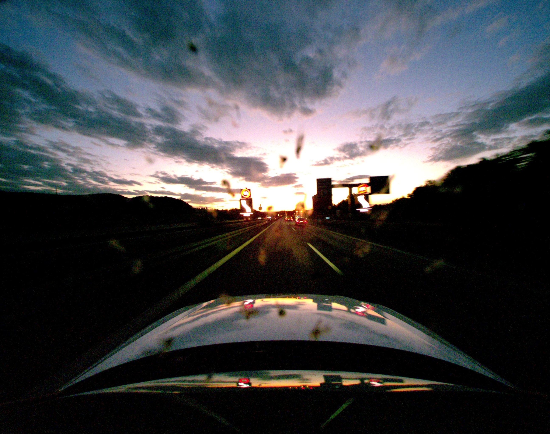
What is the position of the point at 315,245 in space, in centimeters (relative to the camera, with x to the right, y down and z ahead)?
(194, 157, 1093)

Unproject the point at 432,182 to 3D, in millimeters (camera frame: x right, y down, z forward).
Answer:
(45829, -9803, 61274)

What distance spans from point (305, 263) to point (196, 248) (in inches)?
149

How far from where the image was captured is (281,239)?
14304mm

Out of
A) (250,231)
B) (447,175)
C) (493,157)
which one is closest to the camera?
(250,231)

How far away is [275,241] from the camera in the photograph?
13.6 m

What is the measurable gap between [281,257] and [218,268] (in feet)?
8.65

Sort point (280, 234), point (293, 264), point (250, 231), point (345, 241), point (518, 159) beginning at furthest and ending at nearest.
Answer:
1. point (518, 159)
2. point (250, 231)
3. point (280, 234)
4. point (345, 241)
5. point (293, 264)

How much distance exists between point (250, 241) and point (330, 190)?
29136mm

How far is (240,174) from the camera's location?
27568 millimetres

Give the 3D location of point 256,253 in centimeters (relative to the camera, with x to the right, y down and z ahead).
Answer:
(-97, 161, 896)

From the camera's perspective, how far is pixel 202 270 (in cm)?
603

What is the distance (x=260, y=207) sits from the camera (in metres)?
39.4

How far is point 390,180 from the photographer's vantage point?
128 ft

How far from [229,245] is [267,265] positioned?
15.2 ft

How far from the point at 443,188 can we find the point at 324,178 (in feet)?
96.7

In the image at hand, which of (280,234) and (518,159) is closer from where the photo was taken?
(280,234)

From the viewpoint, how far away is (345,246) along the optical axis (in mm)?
10441

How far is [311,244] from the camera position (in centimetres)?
1136

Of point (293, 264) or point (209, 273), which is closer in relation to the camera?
point (209, 273)

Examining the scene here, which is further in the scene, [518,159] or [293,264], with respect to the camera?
[518,159]

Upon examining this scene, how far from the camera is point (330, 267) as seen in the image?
6191 millimetres

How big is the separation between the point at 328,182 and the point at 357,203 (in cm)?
1259
